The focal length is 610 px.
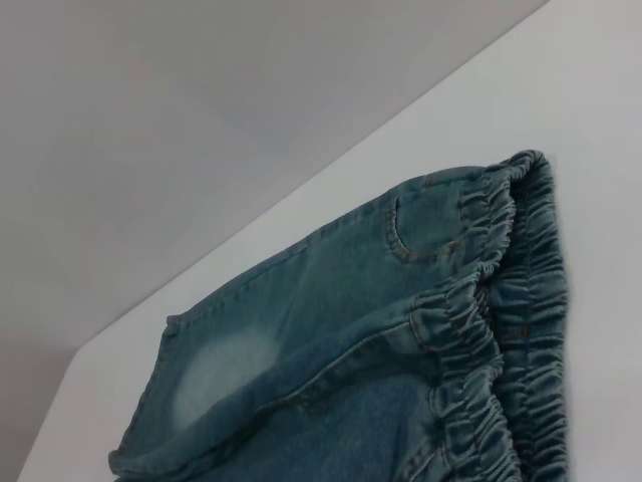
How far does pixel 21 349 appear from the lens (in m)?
1.037

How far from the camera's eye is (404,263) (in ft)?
1.382

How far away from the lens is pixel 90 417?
0.806 meters

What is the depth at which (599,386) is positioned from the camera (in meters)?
0.274

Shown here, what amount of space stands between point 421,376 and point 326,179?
0.322 m

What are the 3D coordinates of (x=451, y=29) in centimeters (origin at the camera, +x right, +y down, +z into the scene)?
(10.2, -17.5, 50.2)

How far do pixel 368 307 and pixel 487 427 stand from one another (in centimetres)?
15.3

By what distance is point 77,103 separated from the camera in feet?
1.950

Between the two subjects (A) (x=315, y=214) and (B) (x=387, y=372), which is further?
(A) (x=315, y=214)

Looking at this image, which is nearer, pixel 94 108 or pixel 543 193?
pixel 543 193

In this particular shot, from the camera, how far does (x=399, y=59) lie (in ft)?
1.734

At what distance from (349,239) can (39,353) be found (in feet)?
2.555

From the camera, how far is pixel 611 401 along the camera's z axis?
0.266 meters

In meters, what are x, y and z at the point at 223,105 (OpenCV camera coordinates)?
(-0.100, -0.131, 0.584)

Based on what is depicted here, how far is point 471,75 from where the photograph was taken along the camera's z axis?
506mm

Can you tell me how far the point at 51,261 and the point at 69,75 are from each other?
0.337 m

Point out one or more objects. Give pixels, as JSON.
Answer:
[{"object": "gathered band", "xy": [492, 332]}]

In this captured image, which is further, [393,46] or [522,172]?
[393,46]
